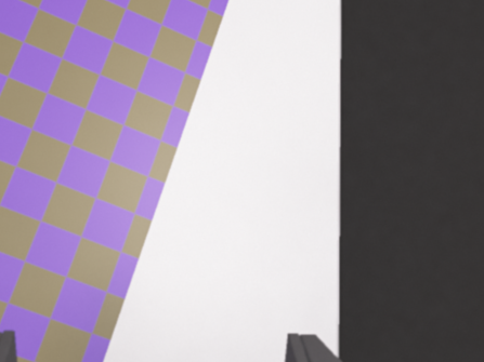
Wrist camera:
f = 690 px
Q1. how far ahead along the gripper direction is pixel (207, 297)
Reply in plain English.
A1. The remaining forward travel before the fingers are even with pixel (207, 297) is 9.0 centimetres.

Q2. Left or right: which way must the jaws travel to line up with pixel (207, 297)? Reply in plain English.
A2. Relative to my fingers, pixel (207, 297) is on my right.

